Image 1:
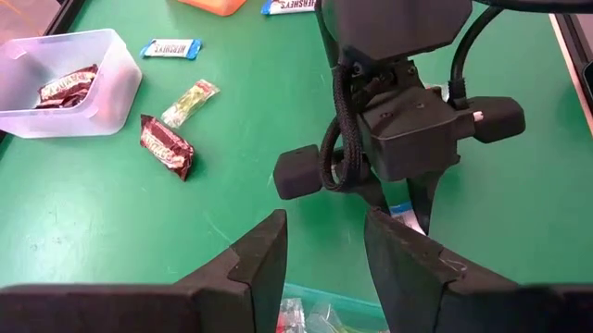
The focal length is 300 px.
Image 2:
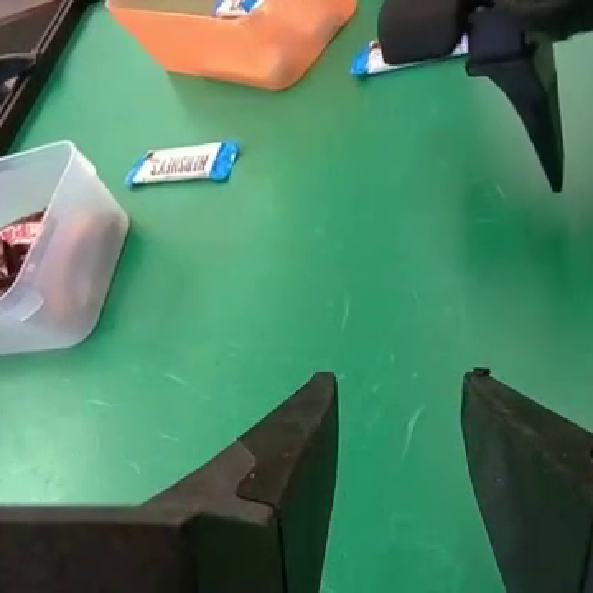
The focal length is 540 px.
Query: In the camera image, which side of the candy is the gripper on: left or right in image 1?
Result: right
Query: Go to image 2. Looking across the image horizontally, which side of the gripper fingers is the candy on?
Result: left
